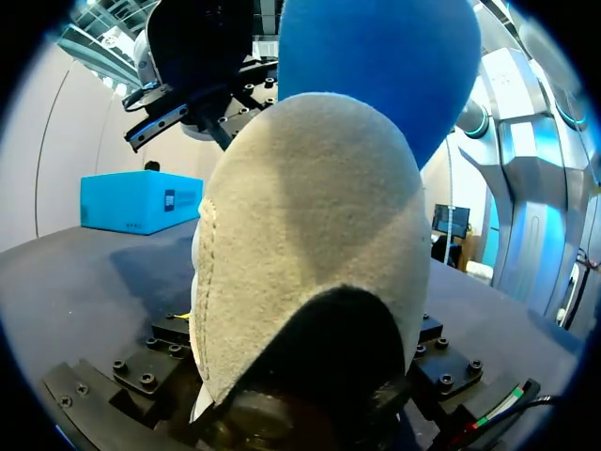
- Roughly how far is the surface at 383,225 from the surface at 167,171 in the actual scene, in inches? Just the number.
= 106.2
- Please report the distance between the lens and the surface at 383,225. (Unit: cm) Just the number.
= 4.3
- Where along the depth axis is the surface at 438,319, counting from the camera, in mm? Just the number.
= 148
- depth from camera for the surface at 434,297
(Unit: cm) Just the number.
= 19.7
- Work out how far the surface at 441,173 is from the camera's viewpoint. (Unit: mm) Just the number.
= 2231
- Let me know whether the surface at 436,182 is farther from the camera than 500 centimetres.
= no
